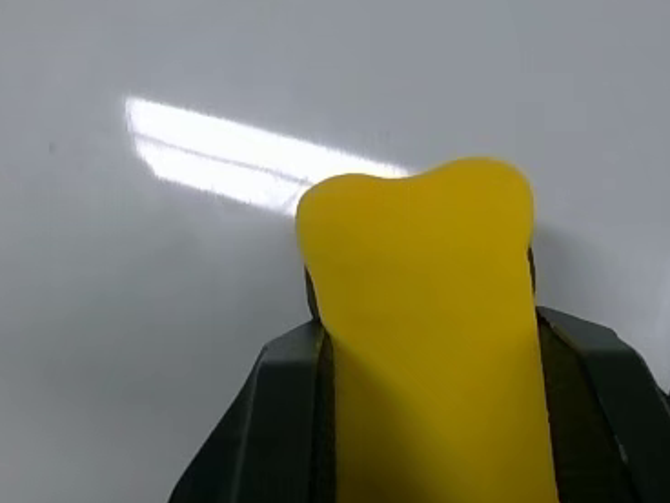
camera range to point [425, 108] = 5.2 inches
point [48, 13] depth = 6.1 inches
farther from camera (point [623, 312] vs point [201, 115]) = Point [201, 115]
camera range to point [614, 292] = 4.7 inches
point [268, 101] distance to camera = 5.5 inches
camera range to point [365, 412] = 3.6 inches
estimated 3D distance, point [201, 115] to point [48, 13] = 1.7 inches
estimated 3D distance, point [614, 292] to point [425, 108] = 1.8 inches
